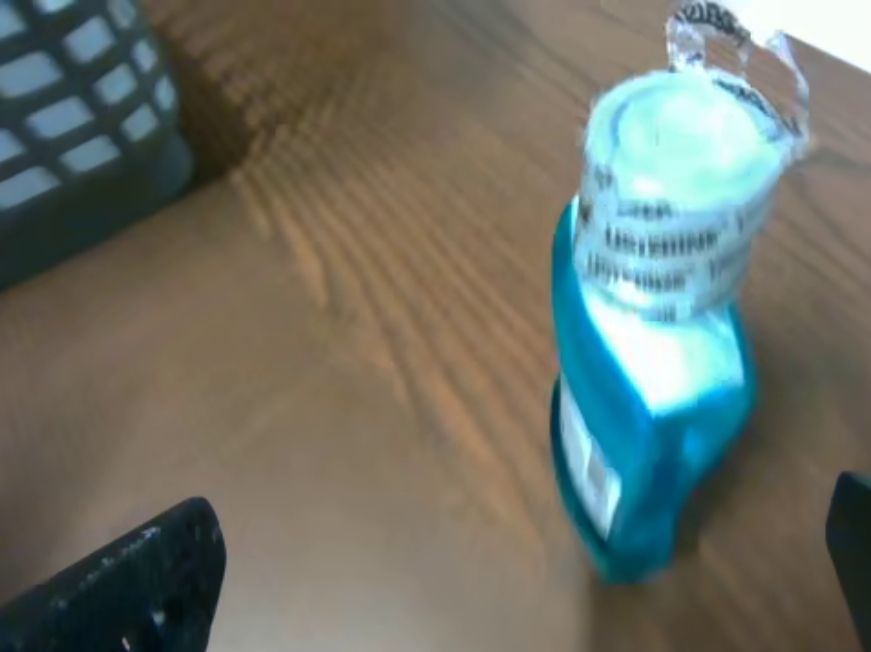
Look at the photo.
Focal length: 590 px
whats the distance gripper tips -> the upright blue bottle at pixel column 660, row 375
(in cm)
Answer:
5.3 cm
